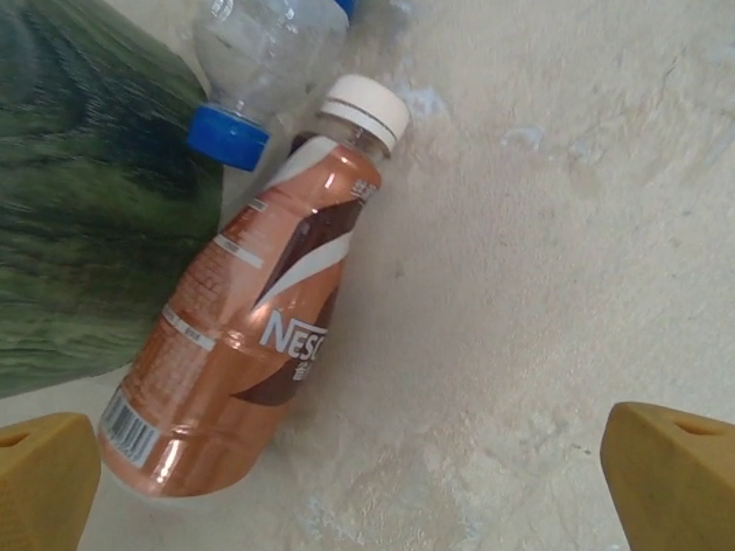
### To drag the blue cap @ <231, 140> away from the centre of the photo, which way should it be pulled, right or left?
left

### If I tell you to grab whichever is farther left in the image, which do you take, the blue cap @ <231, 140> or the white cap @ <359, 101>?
the blue cap

